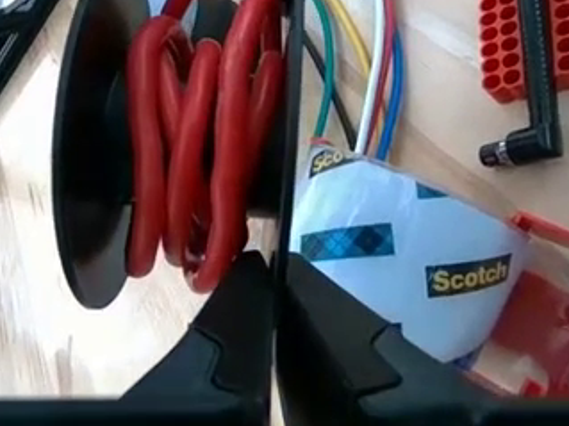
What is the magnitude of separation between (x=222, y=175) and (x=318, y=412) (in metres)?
0.046

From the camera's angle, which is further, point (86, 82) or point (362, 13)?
point (362, 13)

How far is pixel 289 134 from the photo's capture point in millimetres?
100

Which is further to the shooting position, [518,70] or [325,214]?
[518,70]

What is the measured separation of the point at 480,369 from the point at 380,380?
0.185 metres

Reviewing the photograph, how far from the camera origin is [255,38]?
0.104 meters

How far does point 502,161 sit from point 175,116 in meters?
0.179

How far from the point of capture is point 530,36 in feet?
0.797

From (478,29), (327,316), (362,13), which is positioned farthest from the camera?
(362,13)

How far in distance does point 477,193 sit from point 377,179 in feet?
0.294

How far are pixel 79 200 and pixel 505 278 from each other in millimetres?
140

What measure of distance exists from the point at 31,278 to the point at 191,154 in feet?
1.417

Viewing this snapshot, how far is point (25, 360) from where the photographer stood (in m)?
0.447

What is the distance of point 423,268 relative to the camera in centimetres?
18.2

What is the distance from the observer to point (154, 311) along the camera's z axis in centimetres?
37.1

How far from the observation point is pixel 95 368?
1.285 ft

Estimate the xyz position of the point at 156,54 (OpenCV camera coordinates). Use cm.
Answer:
(-2.5, -3.1, 10.8)

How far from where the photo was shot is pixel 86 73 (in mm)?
108

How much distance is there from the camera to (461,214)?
18.3 cm

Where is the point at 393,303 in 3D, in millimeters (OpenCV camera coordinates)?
(32, 27, 183)

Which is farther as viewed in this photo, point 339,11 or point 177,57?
point 339,11

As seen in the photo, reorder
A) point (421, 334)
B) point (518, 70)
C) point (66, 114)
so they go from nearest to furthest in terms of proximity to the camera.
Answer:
point (66, 114)
point (421, 334)
point (518, 70)

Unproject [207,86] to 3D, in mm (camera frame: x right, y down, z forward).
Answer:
(-15, -24, 106)
